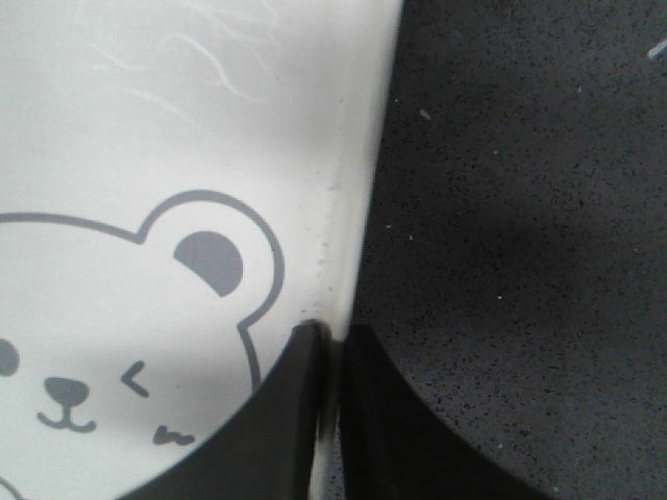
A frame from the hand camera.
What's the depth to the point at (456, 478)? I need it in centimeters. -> 6.3
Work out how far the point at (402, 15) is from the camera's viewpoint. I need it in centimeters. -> 28.2
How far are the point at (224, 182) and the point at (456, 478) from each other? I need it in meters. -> 0.085
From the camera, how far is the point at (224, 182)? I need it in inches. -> 4.9
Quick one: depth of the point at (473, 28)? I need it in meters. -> 0.281
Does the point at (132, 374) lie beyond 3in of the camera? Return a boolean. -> True
